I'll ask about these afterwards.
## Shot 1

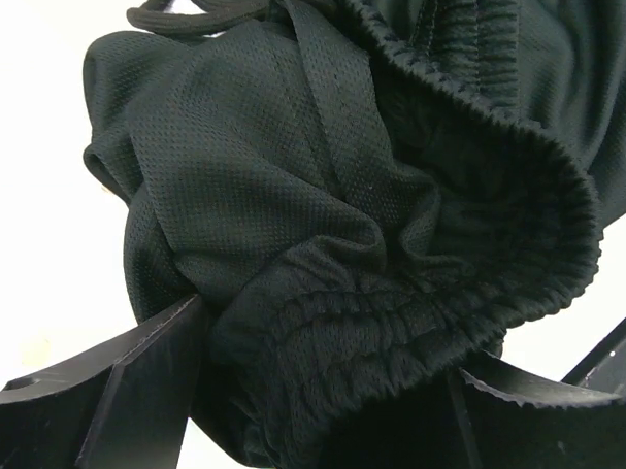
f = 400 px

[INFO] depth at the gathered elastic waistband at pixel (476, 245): 12 cm
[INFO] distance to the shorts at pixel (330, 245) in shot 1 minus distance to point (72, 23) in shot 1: -5 cm
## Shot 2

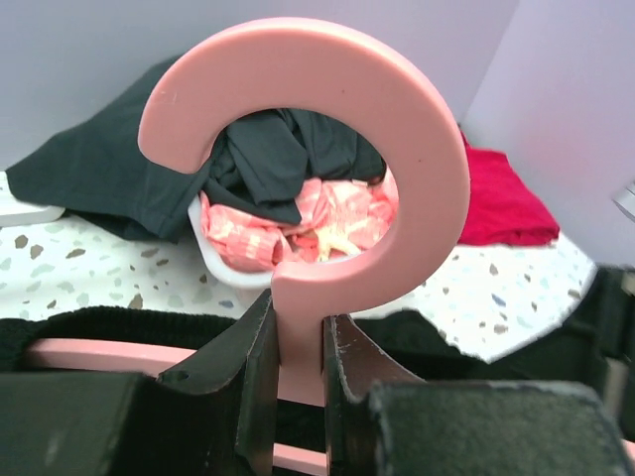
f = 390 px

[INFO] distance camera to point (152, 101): 8 cm
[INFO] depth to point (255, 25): 7 cm
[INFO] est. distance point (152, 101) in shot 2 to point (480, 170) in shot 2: 67 cm
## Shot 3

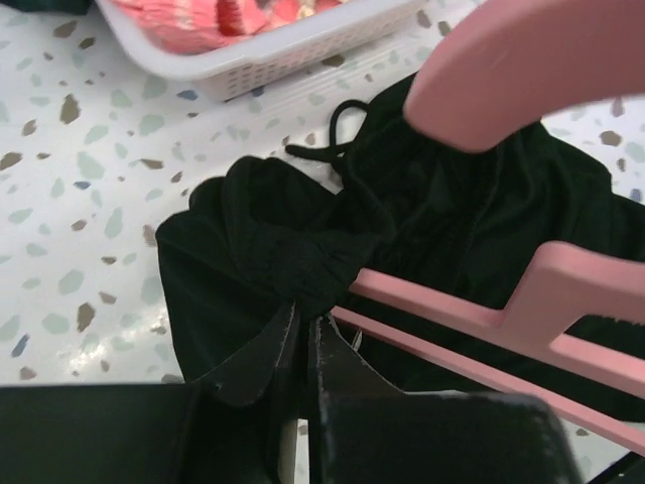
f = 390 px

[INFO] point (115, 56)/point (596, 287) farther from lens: point (115, 56)
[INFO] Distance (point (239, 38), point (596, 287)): 23 cm
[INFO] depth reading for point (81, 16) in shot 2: 44 cm
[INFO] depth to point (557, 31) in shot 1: 17 cm
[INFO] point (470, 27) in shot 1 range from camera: 14 cm
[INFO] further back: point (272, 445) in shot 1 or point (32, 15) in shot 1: point (32, 15) in shot 1
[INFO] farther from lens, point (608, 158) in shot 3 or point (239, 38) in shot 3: point (608, 158) in shot 3
